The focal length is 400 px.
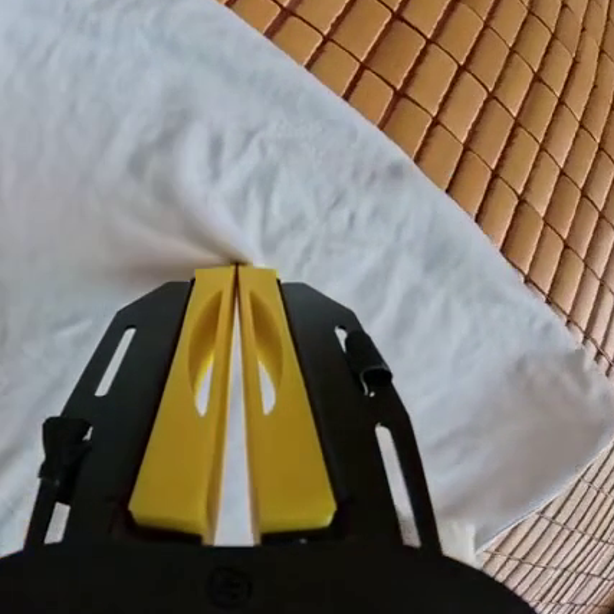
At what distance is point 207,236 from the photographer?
14.1cm

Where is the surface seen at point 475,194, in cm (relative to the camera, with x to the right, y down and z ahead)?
(8.1, -5.1, 18.0)

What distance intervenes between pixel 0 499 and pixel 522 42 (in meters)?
0.345

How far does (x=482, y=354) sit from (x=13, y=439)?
215mm

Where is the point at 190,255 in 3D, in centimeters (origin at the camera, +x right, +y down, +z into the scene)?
(-4.2, -1.8, 13.9)

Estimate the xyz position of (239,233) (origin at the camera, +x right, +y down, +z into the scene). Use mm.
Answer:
(-25, -27, 145)

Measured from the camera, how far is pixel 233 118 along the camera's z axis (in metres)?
0.139

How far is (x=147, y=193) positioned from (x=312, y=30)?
9.7 centimetres

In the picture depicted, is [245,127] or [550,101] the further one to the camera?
[550,101]

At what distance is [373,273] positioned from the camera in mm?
167

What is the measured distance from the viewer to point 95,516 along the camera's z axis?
0.055 meters

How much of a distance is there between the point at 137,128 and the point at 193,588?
14.0 centimetres

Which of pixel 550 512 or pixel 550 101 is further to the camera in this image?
pixel 550 512

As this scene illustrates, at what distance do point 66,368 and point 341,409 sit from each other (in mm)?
111

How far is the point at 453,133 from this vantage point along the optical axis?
6.75 inches

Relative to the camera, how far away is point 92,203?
4.98 inches

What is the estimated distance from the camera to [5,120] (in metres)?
0.110

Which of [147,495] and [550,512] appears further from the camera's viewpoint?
[550,512]

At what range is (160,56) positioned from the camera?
0.125 metres

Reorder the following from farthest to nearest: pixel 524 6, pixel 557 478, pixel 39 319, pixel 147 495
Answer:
1. pixel 557 478
2. pixel 524 6
3. pixel 39 319
4. pixel 147 495

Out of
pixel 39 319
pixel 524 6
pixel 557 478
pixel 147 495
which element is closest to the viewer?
pixel 147 495

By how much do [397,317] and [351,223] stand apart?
44 millimetres

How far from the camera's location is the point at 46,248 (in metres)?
0.124
